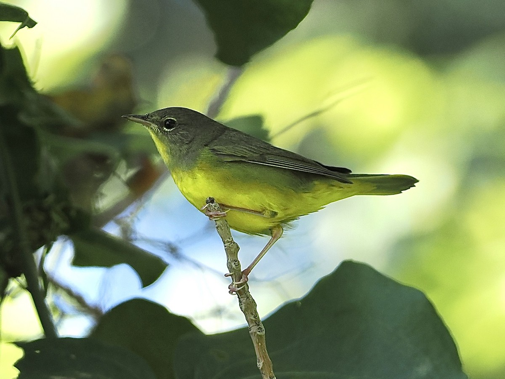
Distance of the green leaf at (114, 254) from the lens? Use a full sentence. Answer: In this image, the depth of the green leaf at (114, 254) is roughly 37.2 cm.
Guess how far the thin branch at (322, 108) is from the lens. Use a full sentence. Answer: The image puts the thin branch at (322, 108) at a depth of 40.4 cm.
Work out how far the yellow breasted bird at (252, 174) is from the camera's viewpoint. Use a full sentence. Answer: The distance between the lens and the yellow breasted bird at (252, 174) is 38.3 cm.
what is distance between the green leaf at (114, 254) and the thin branch at (322, 108)
Use a full sentence. Answer: The distance of the green leaf at (114, 254) from the thin branch at (322, 108) is about 11.5 cm.
I need to know: is the point at (20, 101) over 74 cm from the camera? Write 1 for yes and 0 for no. Answer: 0
